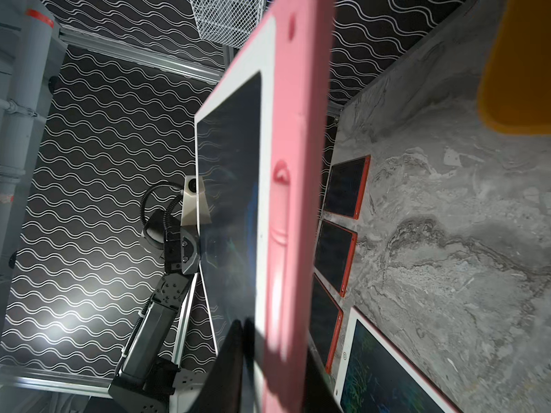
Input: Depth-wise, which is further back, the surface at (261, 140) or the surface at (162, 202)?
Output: The surface at (162, 202)
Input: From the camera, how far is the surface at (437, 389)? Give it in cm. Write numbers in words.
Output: Thirty centimetres
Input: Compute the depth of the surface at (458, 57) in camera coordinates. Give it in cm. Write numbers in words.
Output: Thirty-six centimetres
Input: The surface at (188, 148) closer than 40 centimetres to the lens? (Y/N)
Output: N
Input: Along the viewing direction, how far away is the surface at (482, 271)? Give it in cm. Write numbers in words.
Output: Twenty-seven centimetres
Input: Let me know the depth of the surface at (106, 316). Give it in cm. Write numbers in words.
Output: Seventy-seven centimetres
